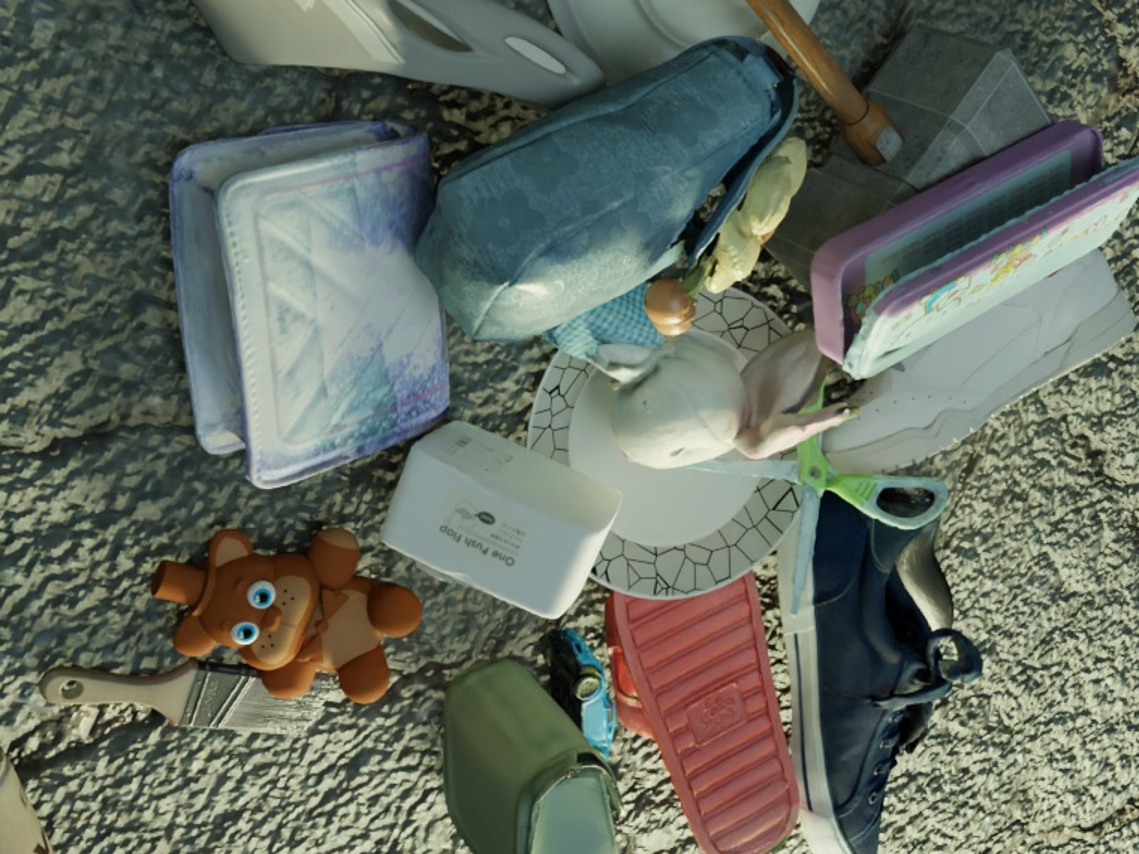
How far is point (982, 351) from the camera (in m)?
0.834
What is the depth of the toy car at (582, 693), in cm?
83.7
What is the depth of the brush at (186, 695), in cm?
72.3
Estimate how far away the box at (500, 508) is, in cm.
72.2
